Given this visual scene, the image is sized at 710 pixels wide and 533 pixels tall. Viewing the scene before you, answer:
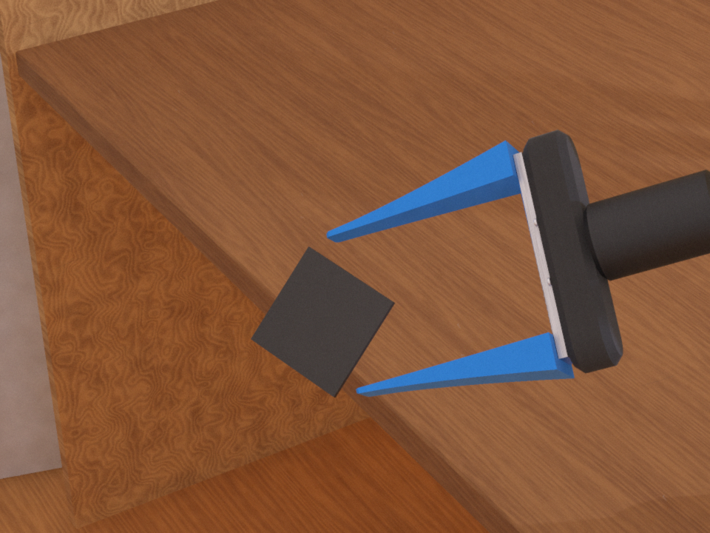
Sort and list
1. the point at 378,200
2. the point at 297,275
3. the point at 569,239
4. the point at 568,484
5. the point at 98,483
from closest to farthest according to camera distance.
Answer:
the point at 569,239
the point at 297,275
the point at 568,484
the point at 378,200
the point at 98,483

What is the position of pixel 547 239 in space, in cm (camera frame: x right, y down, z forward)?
(10.4, -1.5, 94.3)

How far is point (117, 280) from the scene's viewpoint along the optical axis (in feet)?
6.733

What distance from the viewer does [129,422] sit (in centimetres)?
215.6

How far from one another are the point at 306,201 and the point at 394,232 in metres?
0.097

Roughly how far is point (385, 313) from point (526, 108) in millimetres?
753

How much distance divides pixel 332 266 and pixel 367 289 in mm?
27

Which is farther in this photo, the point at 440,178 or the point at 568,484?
the point at 568,484

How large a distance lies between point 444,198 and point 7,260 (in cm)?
123.7

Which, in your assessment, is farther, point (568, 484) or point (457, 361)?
point (568, 484)

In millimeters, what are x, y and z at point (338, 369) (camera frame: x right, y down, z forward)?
(-9, 58, 991)

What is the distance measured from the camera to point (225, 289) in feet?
7.027

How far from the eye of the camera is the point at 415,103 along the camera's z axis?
171.9 cm

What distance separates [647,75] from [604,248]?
34.05 inches

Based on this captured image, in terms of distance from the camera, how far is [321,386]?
99.3cm

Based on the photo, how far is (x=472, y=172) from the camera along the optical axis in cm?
96.7

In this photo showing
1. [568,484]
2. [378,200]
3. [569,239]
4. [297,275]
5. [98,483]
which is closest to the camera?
[569,239]

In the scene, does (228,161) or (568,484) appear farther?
(228,161)

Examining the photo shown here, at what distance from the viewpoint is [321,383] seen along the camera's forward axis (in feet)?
3.258

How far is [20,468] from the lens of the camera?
2275 mm

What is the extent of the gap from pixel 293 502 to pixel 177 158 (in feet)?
2.344

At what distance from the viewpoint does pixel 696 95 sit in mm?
1714

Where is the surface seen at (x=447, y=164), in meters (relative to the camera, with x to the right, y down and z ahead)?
(0.085, -0.094, 1.609)
